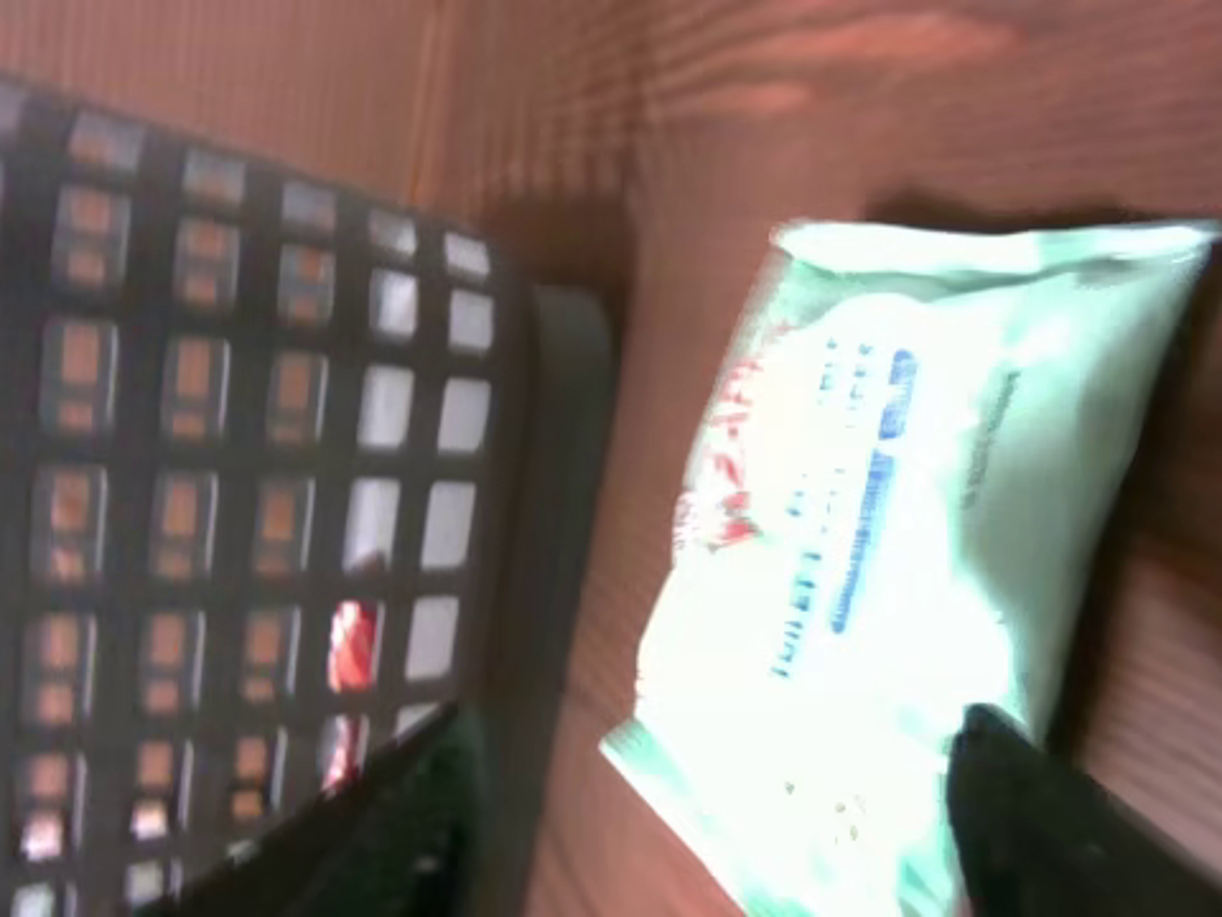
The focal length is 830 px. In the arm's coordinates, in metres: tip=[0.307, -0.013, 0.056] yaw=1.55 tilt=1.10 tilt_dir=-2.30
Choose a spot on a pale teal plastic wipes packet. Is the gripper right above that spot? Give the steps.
Pale teal plastic wipes packet: pixel (915, 447)
Where the gripper would land: (1053, 707)
Offset right in the image ≈ -0.005 m
Offset up in the image ≈ 0.041 m
Image right, in the arm's axes = (cos(yaw), sin(yaw)) = (cos(1.55), sin(1.55)) = (0.021, 1.000)
Image up, in the arm's axes = (-sin(yaw), cos(yaw)) = (-1.000, 0.021)
Move = offset right × image right + offset up × image up = -0.005 × (0.021, 1.000) + 0.041 × (-1.000, 0.021) = (-0.041, -0.004) m
Goal = tip + move = (0.307, -0.013) + (-0.041, -0.004) = (0.266, -0.017) m
Length of the move = √((-0.041)² + (-0.004)²) = 0.041 m
Lined up (within 0.02 m)? 0.041 ≥ 0.02, so no
